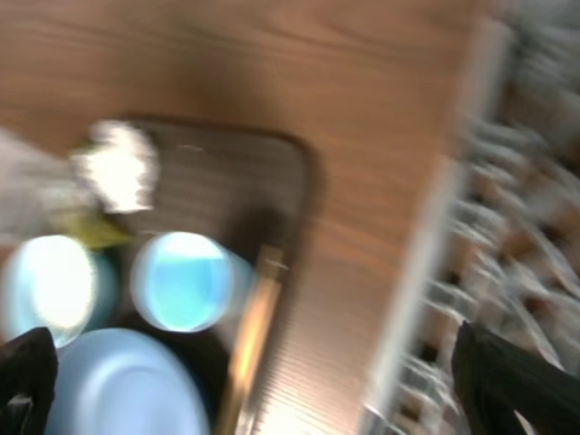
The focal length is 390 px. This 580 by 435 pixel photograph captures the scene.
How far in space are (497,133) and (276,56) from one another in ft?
0.76

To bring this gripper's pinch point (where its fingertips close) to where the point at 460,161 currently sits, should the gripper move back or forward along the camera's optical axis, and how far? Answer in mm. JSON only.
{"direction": "forward", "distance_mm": 153}

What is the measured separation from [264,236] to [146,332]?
16.2 cm

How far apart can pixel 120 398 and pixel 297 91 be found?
14.40 inches

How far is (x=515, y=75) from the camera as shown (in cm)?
33.2

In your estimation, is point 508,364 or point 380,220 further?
point 380,220

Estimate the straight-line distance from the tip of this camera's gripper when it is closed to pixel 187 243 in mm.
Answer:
238

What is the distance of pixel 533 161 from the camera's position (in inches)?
12.44

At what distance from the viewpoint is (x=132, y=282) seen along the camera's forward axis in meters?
0.42

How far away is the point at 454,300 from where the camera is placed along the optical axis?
311 mm

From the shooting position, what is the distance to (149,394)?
0.38 meters

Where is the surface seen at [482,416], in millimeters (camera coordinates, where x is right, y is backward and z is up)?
(40, -85, -42)

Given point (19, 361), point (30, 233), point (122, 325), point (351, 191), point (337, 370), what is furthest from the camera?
point (30, 233)

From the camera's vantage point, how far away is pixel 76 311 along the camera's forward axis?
1.379ft

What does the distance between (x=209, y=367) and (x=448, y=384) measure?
31.8cm

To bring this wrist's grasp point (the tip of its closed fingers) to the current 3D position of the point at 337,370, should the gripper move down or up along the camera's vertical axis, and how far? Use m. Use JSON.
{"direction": "down", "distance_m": 0.096}

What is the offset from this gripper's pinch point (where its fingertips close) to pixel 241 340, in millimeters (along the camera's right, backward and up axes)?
(-38, -272, -81)

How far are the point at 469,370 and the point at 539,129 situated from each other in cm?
29.6

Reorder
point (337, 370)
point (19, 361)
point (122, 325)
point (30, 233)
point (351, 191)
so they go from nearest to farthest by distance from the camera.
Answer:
point (19, 361)
point (337, 370)
point (351, 191)
point (122, 325)
point (30, 233)

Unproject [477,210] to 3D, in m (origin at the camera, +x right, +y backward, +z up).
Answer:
(0.145, -0.317, 0.005)

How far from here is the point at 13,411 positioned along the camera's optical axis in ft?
0.23

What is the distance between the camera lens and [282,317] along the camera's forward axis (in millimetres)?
361

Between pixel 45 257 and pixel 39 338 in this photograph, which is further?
pixel 45 257

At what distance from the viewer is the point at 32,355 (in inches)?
2.89

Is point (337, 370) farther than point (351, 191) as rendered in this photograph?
No

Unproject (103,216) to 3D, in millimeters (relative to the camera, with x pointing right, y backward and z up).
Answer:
(-220, -445, 1)

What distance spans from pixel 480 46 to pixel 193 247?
1.004 feet
